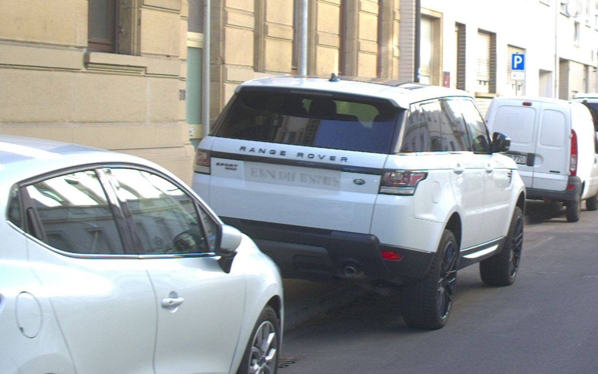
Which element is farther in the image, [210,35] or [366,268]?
[210,35]

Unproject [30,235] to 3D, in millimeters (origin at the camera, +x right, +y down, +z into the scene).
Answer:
(-985, 179, 5215)

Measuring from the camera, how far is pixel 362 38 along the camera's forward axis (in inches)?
938

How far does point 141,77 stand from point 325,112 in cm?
411

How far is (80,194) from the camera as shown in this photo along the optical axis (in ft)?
19.0

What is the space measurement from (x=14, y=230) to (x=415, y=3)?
21674 millimetres

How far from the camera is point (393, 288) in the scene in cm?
1068

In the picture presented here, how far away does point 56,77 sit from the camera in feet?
40.3

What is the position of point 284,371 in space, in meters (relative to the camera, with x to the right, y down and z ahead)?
(-0.08, 1.00, 7.78)

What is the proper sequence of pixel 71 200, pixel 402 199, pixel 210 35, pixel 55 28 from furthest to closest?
pixel 210 35 → pixel 55 28 → pixel 402 199 → pixel 71 200

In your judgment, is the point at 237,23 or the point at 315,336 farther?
the point at 237,23

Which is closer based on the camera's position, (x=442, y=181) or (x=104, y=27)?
(x=442, y=181)

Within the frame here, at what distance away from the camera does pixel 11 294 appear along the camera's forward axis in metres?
5.01

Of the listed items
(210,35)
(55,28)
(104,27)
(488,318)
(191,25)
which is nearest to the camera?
(488,318)

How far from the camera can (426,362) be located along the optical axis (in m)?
9.37

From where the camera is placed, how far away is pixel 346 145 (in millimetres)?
9957

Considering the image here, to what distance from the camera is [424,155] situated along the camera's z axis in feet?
32.8

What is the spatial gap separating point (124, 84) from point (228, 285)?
7.05 metres

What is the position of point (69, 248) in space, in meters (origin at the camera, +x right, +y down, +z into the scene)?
(-0.89, 0.24, 5.49)

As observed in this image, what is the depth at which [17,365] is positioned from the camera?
4859 mm

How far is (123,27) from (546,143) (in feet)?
28.3

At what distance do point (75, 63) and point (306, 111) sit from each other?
3169 millimetres

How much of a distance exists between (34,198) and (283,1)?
14724 mm
